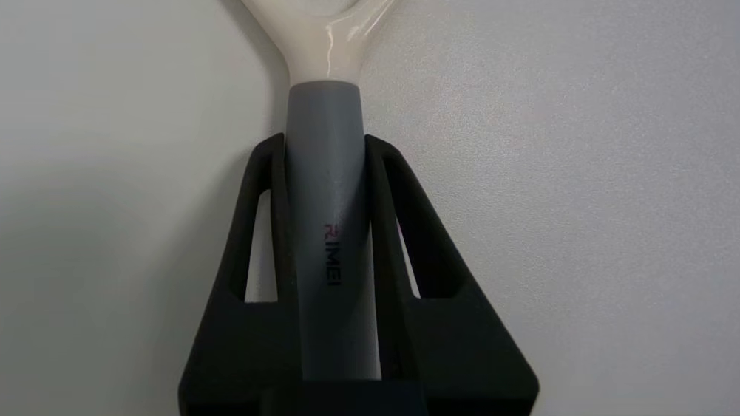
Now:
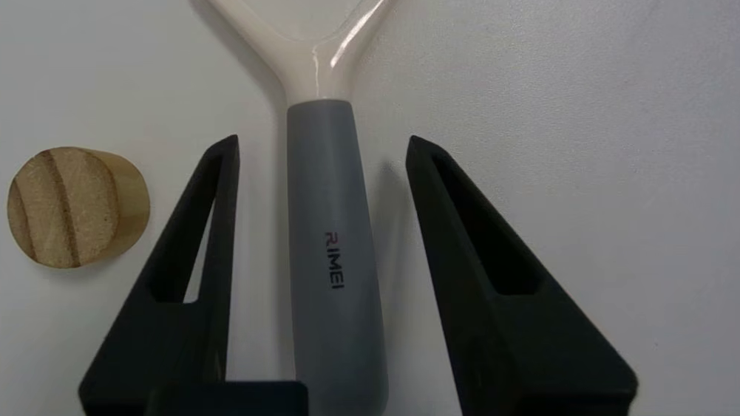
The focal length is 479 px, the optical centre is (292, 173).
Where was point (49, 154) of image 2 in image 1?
out of view
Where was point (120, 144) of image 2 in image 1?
out of view
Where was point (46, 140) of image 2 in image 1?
out of view
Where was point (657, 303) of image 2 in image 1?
out of view
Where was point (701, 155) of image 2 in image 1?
out of view
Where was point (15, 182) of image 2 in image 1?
out of view
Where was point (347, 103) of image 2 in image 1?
moved
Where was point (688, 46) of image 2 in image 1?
out of view
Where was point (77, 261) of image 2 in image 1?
out of view
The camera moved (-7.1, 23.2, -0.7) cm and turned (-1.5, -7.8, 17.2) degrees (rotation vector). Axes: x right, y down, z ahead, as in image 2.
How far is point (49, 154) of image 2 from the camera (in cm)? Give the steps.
In image 1: out of view, so can't triangulate
Depth by eye ~ 12.8 cm
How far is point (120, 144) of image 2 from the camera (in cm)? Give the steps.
In image 1: out of view, so can't triangulate
Depth by eye ~ 14.9 cm
